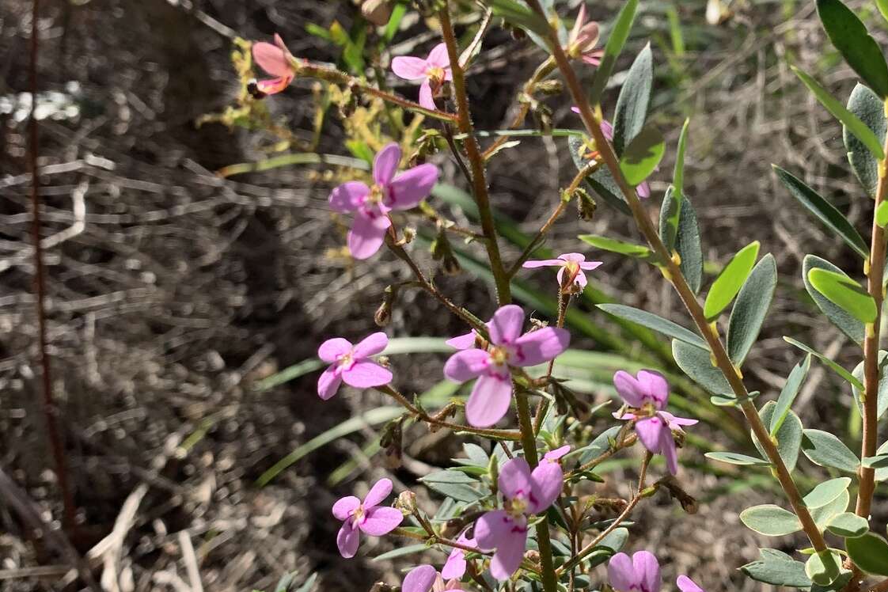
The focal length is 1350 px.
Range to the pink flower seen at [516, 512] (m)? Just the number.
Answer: 0.278
